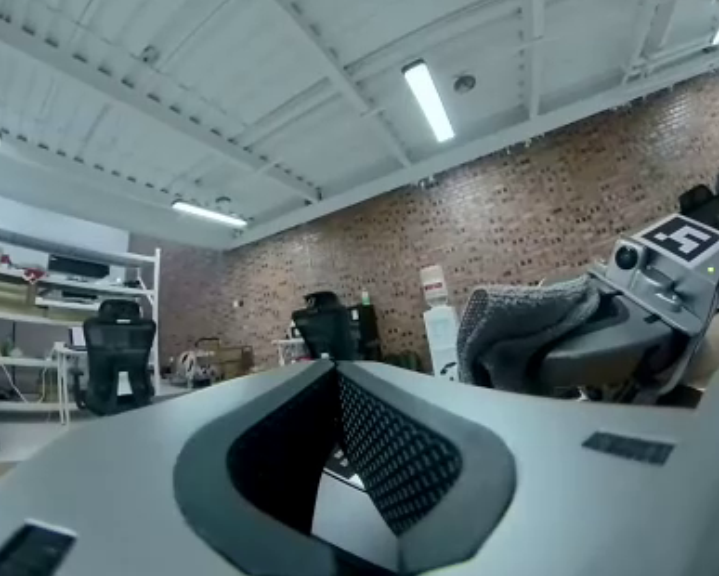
[INFO] depth reading for the surface at <196, 179>: 308 cm
[INFO] depth reading for the surface at <186, 134>: 213 cm
[INFO] depth reading for the surface at <311, 114>: 237 cm
[INFO] depth reading for the surface at <101, 281>: 250 cm
